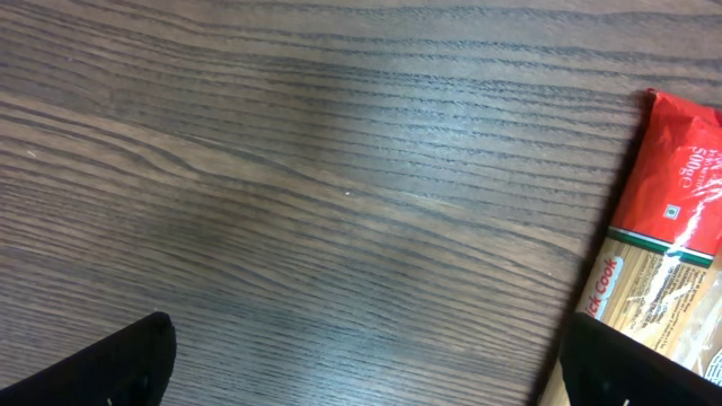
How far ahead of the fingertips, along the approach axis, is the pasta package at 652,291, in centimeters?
Close to 6.2 cm.
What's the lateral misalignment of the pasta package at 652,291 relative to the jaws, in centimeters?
13.4 cm to the right or so.
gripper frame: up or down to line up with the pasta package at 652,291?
Shift down.
